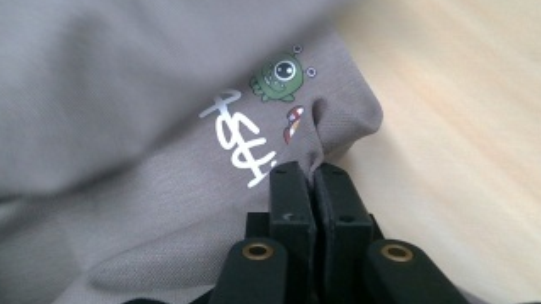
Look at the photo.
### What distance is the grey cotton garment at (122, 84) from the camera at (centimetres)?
It's about 10.3 cm away.

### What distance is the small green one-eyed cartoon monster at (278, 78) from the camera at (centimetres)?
It's about 11.2 cm away.

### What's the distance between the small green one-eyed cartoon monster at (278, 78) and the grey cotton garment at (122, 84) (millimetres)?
Just about 45 mm.

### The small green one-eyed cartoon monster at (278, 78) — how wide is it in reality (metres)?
Probably around 0.015 m.

